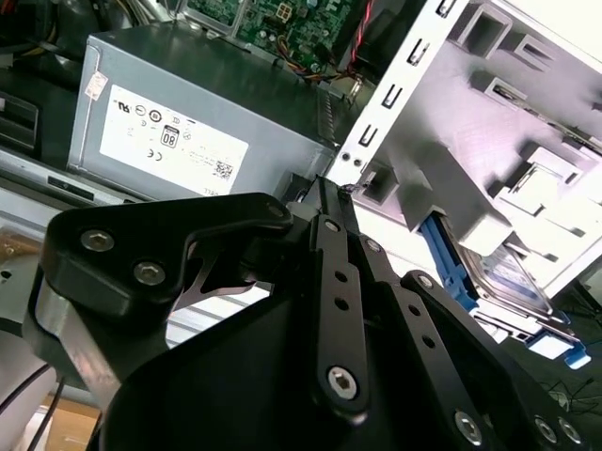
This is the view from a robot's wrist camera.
Taking the spot at pixel [340, 218] as the closer one, how much farther is the spot at pixel [535, 100]? No need to be exact. Tell me briefly. Roughly 19 centimetres.
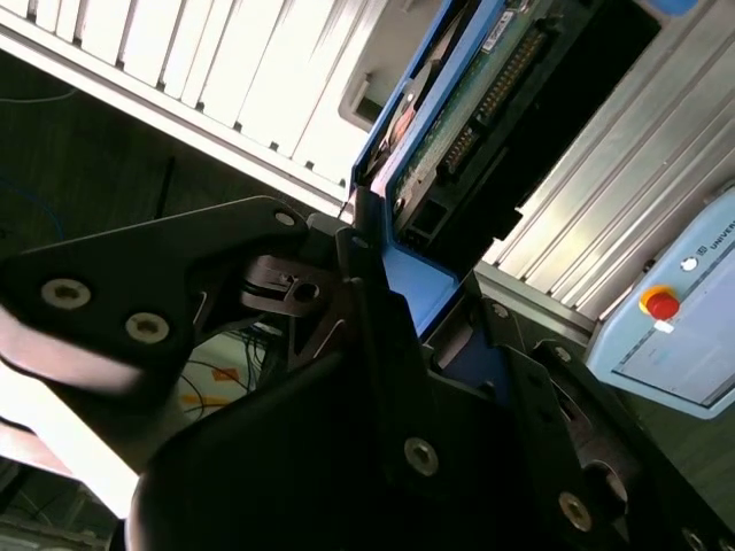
Taking the spot at pixel [35, 342] as the closer one, how much farther is the spot at pixel [161, 169]? No need to be exact. Tell me briefly. Roughly 125 centimetres.
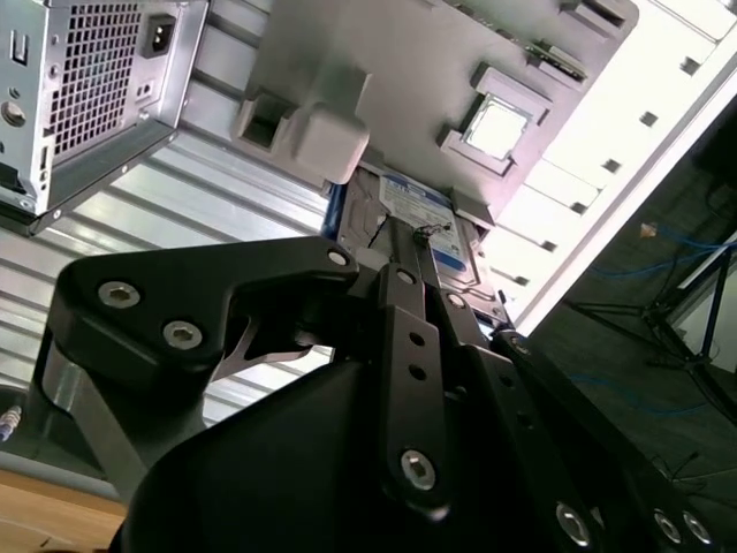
Taking the spot at pixel [191, 91] as the closer one, how much farther is the spot at pixel [214, 241]? No need to be exact. Tell me briefly. Roughly 7 centimetres.
